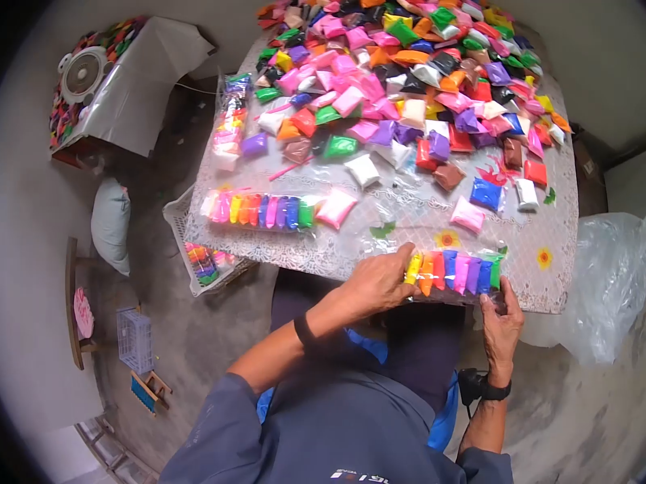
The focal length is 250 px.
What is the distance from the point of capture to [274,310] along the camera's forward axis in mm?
585

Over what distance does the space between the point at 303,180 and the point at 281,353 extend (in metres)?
0.328

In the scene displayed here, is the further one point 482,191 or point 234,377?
point 482,191

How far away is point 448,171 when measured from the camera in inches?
16.06

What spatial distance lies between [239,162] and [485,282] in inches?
21.93

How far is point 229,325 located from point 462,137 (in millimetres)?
1245

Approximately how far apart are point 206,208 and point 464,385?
0.604 m

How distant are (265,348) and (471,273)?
13.76 inches

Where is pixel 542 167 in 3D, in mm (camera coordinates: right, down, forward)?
(465, -163, 359)

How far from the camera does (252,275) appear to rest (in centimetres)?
114.2

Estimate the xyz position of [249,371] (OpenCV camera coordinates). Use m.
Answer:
(-0.110, 0.186, 0.314)

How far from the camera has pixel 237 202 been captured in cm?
47.5

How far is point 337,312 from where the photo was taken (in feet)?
1.049

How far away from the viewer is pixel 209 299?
119.6 centimetres

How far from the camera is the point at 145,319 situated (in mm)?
1284

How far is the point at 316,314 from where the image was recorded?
0.333 m

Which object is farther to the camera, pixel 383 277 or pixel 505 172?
pixel 505 172

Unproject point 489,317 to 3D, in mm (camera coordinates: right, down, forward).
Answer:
(266, 124, 324)

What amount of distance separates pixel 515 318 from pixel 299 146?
50.8 centimetres

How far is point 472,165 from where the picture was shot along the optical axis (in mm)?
407

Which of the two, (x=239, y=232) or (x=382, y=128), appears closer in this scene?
(x=382, y=128)
